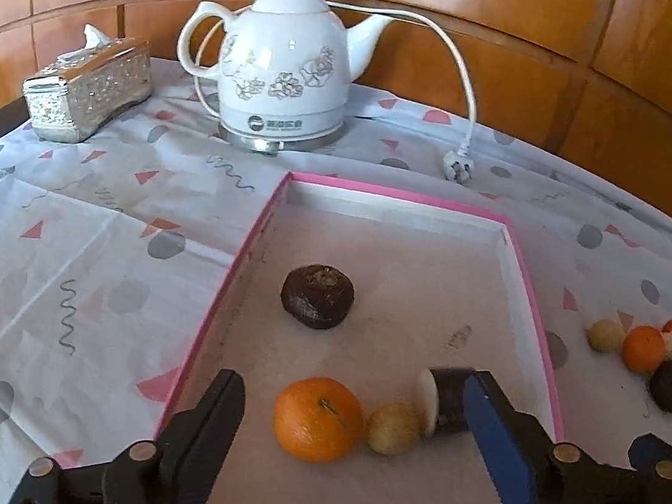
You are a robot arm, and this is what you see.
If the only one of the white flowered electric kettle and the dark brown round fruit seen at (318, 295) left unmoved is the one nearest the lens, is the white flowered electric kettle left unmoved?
no
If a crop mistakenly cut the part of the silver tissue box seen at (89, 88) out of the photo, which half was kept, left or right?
right
